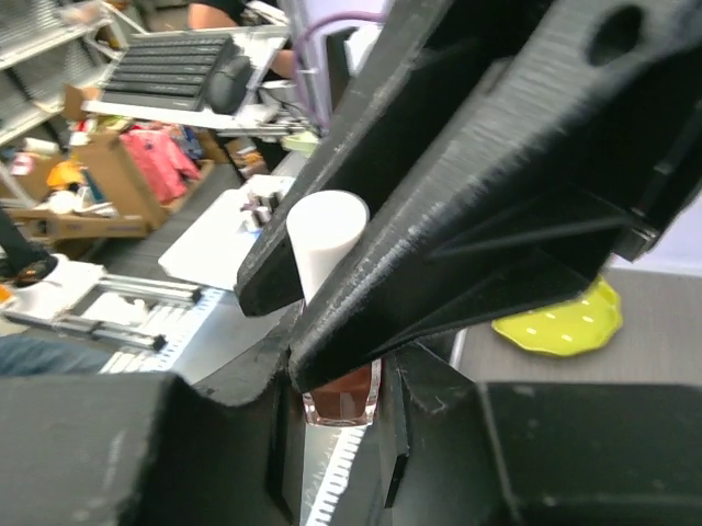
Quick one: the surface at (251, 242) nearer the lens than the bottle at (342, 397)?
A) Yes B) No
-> B
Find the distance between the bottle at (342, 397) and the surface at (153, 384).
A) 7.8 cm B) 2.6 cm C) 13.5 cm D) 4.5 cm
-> A
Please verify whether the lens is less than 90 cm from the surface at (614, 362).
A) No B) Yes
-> B
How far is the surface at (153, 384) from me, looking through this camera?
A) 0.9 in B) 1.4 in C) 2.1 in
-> B
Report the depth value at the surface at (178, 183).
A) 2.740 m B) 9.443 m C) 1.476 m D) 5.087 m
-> A
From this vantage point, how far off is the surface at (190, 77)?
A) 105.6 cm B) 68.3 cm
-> B
